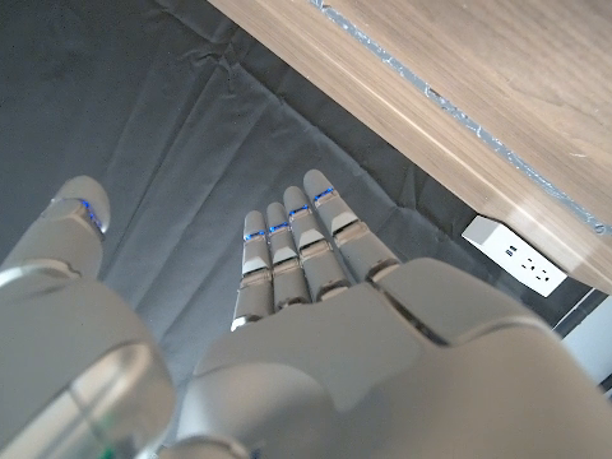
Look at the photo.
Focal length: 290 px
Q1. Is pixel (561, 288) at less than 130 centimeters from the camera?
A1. Yes

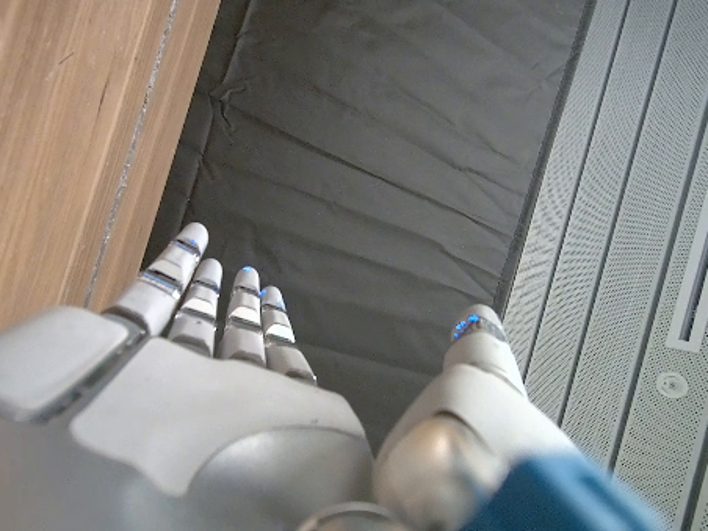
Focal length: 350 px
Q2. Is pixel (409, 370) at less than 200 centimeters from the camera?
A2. Yes

